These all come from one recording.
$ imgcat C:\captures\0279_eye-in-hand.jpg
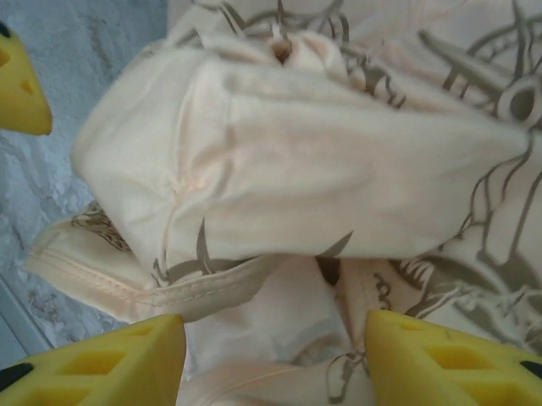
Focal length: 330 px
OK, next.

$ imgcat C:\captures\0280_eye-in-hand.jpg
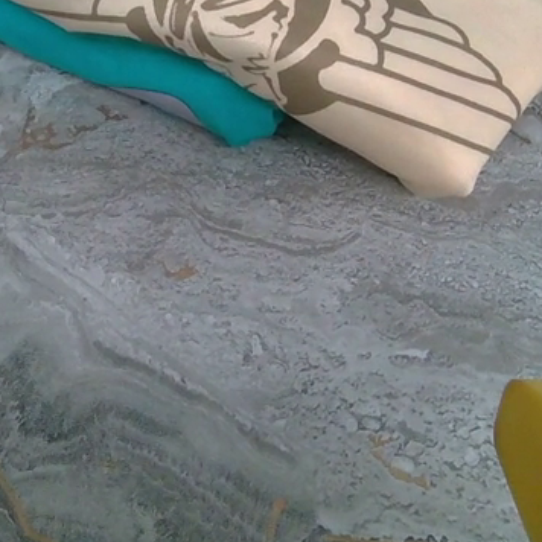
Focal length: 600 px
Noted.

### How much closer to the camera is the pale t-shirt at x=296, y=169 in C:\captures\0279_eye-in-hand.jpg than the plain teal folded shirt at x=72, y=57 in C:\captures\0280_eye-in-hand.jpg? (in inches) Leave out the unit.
4.3

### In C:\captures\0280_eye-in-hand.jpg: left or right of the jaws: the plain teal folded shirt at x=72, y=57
left

